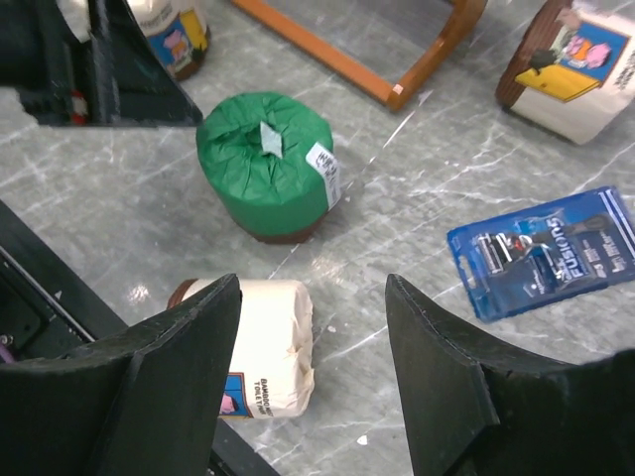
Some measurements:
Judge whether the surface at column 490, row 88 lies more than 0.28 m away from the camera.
Yes
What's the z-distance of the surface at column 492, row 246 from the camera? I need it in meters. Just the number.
0.404
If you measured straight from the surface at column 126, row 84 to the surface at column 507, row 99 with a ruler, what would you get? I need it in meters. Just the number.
0.376
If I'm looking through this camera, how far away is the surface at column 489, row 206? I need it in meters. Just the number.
0.427
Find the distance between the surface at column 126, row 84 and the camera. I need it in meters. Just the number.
0.251
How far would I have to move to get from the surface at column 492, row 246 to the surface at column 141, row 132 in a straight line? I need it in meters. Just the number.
0.427
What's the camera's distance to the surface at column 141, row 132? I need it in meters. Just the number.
0.473
